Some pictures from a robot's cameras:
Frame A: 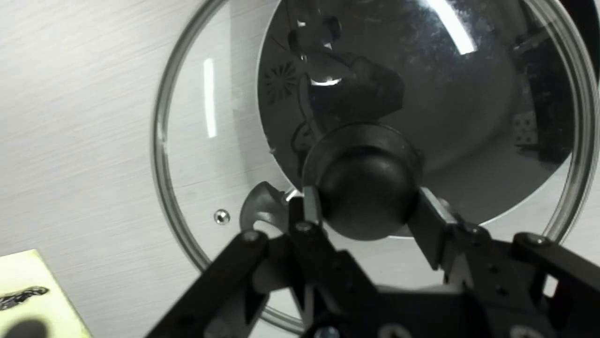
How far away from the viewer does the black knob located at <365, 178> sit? ~6.3 inches
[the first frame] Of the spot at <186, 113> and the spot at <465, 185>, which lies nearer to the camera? the spot at <465, 185>
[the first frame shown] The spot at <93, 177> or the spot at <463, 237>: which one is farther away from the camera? the spot at <93, 177>
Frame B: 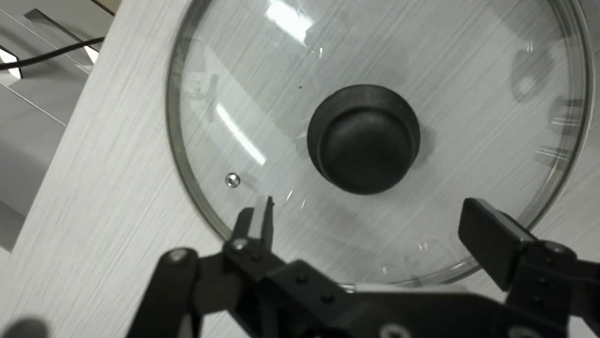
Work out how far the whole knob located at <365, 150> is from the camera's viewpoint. ~7.1 inches
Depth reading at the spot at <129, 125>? ~10.2 inches
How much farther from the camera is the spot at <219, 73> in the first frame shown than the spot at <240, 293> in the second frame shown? 10.9 inches
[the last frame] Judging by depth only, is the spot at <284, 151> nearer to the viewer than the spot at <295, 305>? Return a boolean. false
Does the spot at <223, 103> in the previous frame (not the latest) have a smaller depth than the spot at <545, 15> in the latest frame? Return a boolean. false
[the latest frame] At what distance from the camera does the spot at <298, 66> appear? ~9.1 inches
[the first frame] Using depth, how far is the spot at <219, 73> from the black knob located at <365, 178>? ~11.3 inches
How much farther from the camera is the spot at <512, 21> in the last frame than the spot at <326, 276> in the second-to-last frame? 4.5 inches
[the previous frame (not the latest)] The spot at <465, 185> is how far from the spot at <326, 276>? ~6.6 inches
